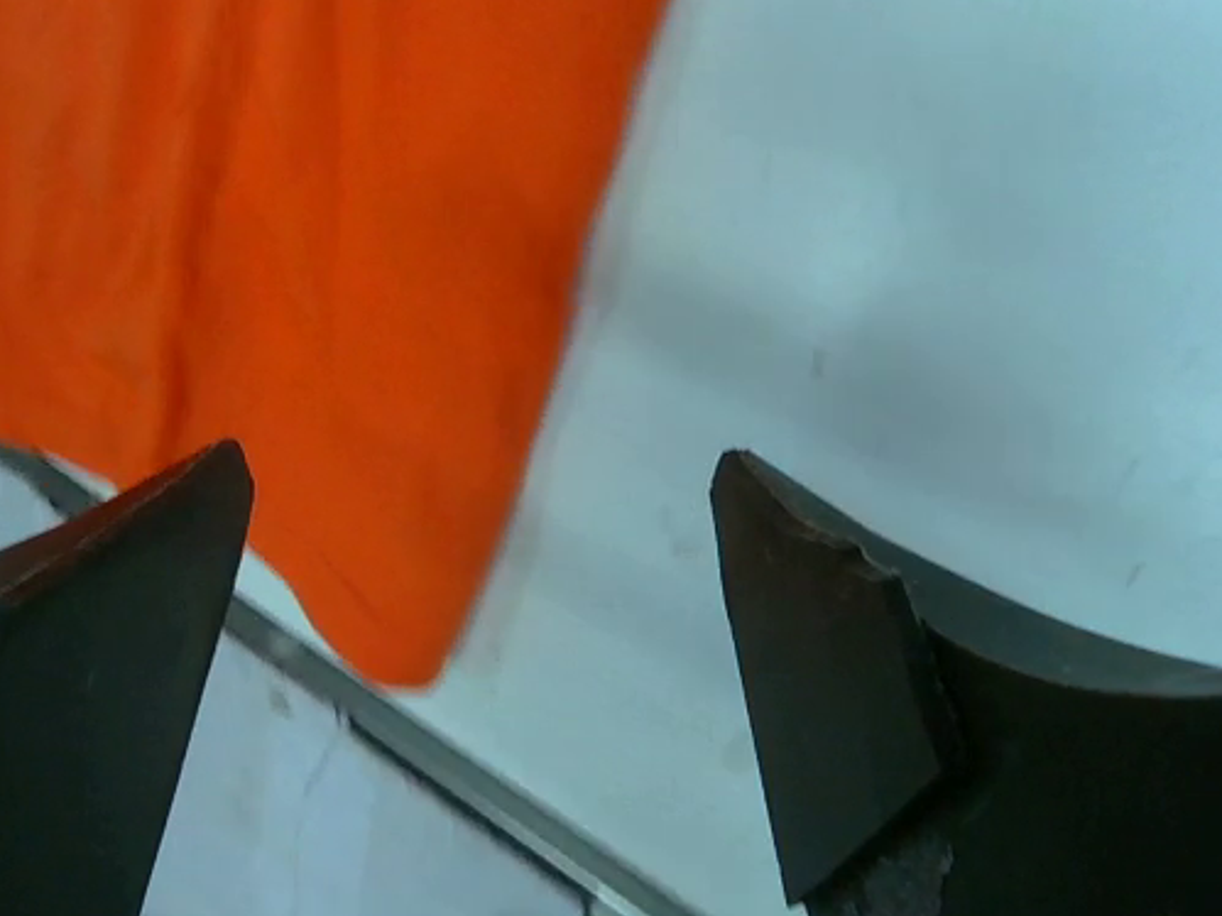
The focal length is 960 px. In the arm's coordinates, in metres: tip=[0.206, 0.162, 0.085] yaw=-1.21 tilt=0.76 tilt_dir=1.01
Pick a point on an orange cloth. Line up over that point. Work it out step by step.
Orange cloth: pixel (309, 15)
Spot straight below the gripper: (657, 349)
Offset right in the image ≈ -0.085 m
Offset up in the image ≈ 0.069 m
Image right, in the arm's axes = (cos(yaw), sin(yaw)) = (cos(-1.21), sin(-1.21)) = (0.353, -0.936)
Image up, in the arm's axes = (-sin(yaw), cos(yaw)) = (0.936, 0.353)
Move = offset right * image right + offset up * image up = -0.085 * (0.353, -0.936) + 0.069 * (0.936, 0.353) = (0.035, 0.104) m
Target = tip + move = (0.206, 0.162) + (0.035, 0.104) = (0.241, 0.266) m
Length of the move = sqrt(0.035^2 + 0.104^2) = 0.110 m
Lined up already (within 0.02 m)? 0.110 >= 0.02, so no
